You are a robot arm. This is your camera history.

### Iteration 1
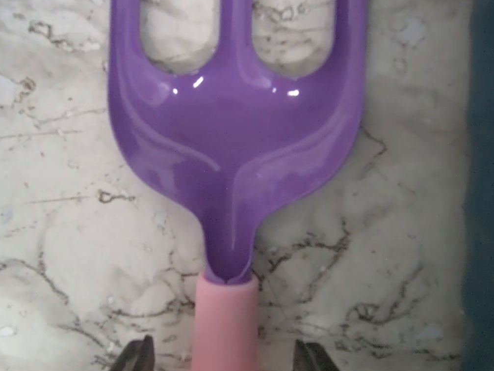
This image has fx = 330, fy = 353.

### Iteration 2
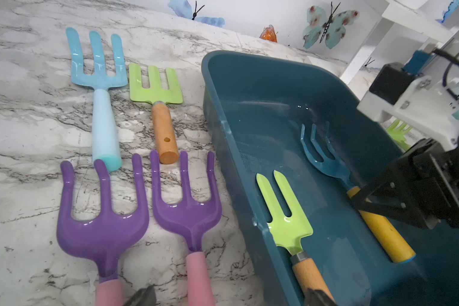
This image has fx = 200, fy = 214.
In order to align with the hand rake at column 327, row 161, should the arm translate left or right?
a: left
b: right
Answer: b
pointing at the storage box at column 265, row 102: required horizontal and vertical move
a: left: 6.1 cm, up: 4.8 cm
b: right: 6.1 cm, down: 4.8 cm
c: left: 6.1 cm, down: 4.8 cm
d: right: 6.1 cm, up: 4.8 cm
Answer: d
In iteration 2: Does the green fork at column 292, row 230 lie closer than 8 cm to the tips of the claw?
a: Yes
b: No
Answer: b
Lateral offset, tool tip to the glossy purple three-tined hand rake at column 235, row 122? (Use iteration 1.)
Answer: Right: 0.4 cm
